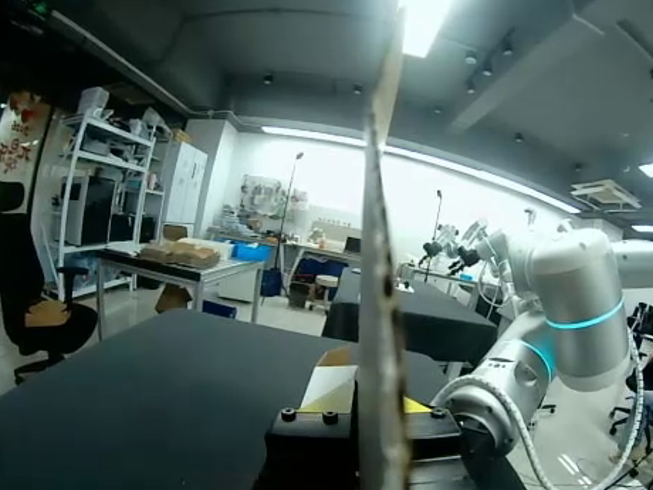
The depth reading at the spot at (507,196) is 4.68 m.
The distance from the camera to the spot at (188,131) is 4.21 m.
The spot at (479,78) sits 2.74 m from the camera.
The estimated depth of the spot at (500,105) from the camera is 3.25 m.
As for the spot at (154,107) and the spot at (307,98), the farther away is the spot at (307,98).
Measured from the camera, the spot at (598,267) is 0.22 m away.
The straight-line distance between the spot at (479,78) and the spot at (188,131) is 4.18 m.
